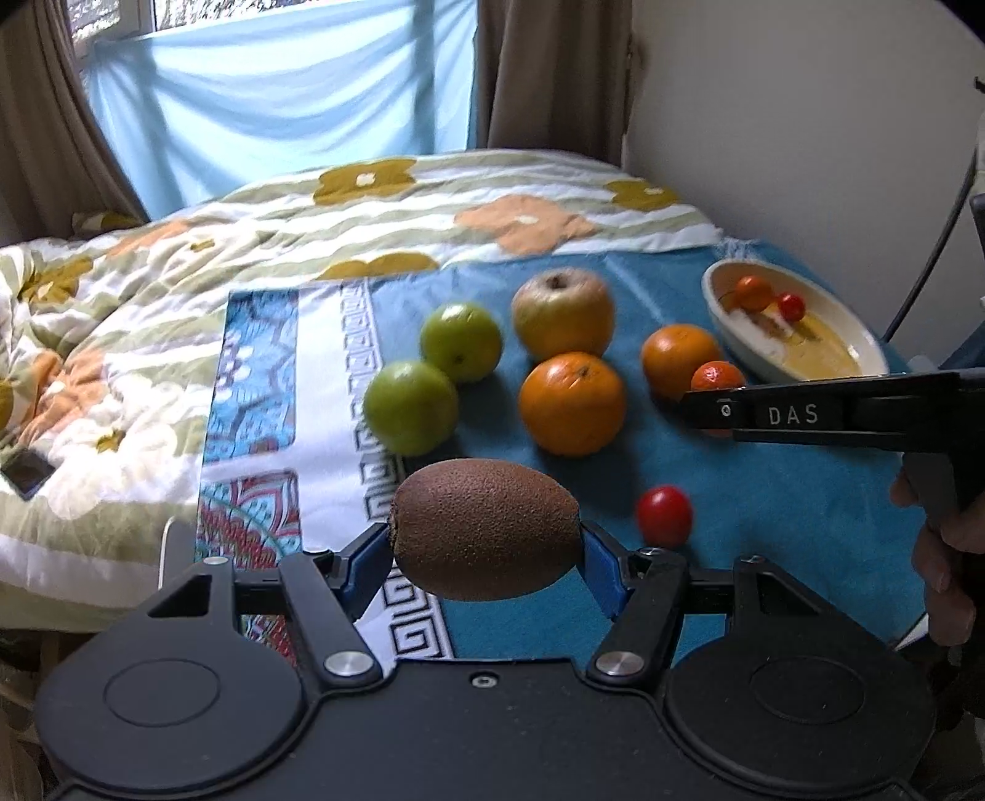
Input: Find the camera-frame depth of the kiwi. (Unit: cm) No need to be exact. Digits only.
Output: 13
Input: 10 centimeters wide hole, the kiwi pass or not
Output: Yes.
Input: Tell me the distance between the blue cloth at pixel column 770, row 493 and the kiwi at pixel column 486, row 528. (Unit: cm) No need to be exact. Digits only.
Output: 22
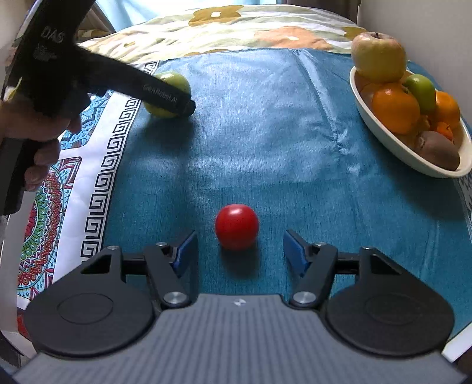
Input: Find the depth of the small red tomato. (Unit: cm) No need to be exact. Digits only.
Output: 15
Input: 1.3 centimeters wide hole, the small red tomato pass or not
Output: No.
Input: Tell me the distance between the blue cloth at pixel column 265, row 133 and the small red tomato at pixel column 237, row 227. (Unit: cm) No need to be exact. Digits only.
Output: 11
